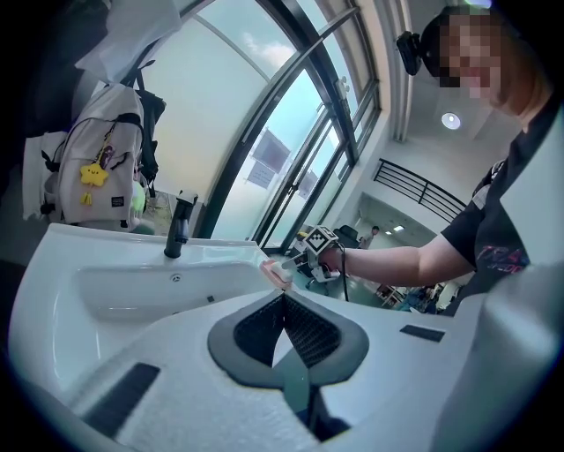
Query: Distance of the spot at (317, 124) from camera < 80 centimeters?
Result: no
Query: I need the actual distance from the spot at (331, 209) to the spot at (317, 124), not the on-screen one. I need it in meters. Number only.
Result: 2.035
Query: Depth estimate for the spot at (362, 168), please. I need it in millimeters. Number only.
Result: 2775
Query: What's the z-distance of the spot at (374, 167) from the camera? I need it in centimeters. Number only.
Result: 325.2
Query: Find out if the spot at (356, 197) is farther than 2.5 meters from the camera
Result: yes
